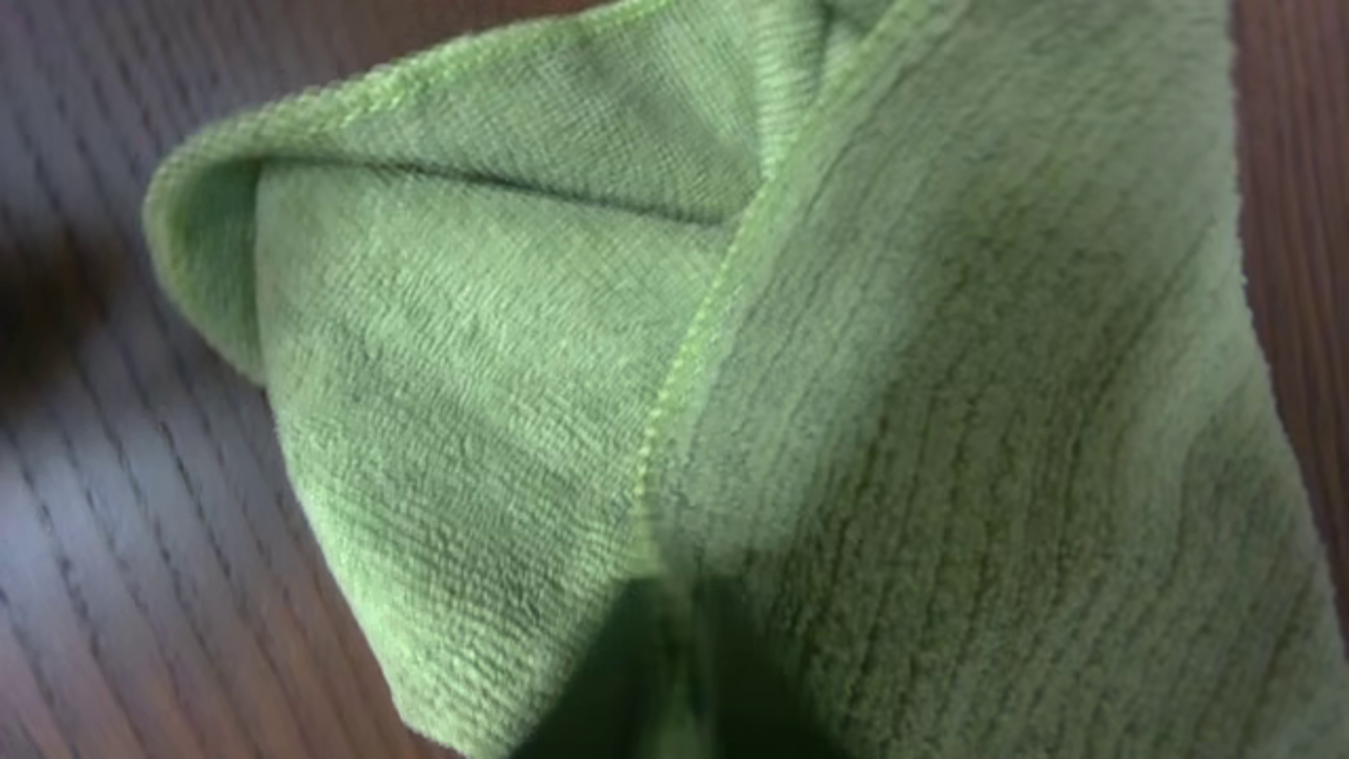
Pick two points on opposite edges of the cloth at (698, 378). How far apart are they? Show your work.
Actual span ≈ 18.0 cm
Endpoints: (256, 380), (1266, 377)
Apparent span = sqrt((1266 - 256)^2 + (380 - 377)^2) = 1010 px
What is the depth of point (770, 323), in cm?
10.8
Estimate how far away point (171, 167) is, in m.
0.11
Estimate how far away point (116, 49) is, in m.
0.11
